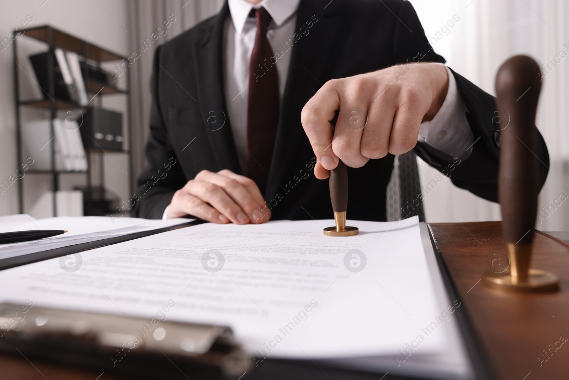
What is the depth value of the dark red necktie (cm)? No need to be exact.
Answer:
Its depth is about 73 cm.
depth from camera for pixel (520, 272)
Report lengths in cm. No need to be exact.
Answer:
It's about 26 cm away.
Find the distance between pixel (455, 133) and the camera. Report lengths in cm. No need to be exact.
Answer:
Approximately 56 cm.
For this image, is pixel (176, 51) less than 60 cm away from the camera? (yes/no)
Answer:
No
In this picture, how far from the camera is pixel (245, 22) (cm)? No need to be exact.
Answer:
Estimated at 80 cm.
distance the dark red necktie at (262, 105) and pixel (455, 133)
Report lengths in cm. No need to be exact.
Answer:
Estimated: 32 cm.
